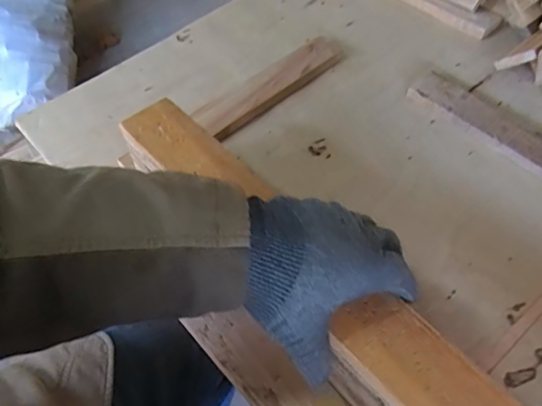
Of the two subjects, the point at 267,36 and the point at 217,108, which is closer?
the point at 217,108

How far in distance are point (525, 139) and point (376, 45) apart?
0.253m

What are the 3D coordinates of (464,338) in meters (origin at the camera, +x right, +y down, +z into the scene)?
(0.188, 0.131, 0.452)

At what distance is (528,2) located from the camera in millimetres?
614

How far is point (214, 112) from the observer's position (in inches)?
23.70

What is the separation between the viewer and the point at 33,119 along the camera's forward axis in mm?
621

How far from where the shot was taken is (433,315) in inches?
18.26

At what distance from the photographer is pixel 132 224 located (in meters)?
0.268

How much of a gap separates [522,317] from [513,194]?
0.148 meters

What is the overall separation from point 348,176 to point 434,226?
115 millimetres

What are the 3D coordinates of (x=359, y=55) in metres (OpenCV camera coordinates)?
(0.128, -0.214, 0.677)

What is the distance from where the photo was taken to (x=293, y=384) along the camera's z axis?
416 mm

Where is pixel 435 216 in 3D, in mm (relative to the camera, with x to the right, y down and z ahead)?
(187, 16, 528)

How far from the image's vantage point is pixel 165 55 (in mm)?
682

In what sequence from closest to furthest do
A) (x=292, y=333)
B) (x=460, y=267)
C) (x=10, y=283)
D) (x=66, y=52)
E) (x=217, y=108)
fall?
(x=10, y=283)
(x=292, y=333)
(x=460, y=267)
(x=217, y=108)
(x=66, y=52)

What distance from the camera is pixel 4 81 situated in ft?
4.221

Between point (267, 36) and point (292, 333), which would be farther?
point (267, 36)

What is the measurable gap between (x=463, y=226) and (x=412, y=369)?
0.807ft

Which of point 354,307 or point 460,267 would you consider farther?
point 460,267

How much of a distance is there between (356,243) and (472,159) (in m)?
0.324

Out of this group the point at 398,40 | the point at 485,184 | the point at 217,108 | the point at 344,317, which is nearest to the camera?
the point at 344,317

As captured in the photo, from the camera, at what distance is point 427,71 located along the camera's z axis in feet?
2.134

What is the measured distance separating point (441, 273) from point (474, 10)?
0.433 metres
